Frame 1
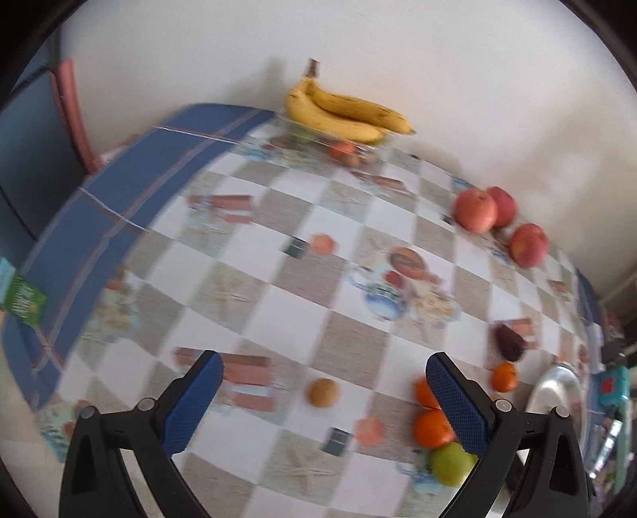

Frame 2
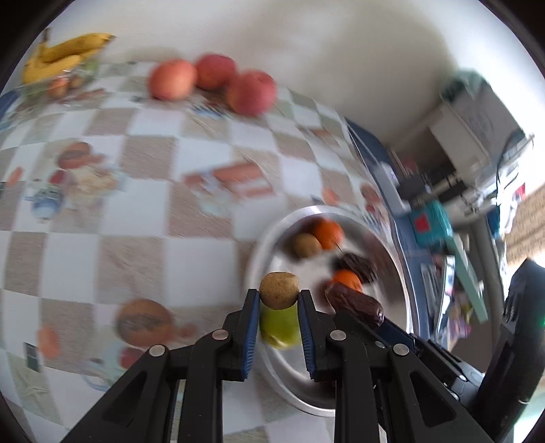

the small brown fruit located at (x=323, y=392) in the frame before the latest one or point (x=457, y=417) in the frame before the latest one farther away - The small brown fruit located at (x=323, y=392) in the frame before the latest one.
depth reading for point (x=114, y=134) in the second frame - 17 cm.
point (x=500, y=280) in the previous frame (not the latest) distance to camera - 29 cm.
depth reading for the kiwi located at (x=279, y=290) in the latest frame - 12 cm.
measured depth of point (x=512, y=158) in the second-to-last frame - 33 cm.
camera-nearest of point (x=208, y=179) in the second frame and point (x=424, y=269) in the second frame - Point (x=208, y=179) in the second frame.
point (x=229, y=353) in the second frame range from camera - 7 cm.
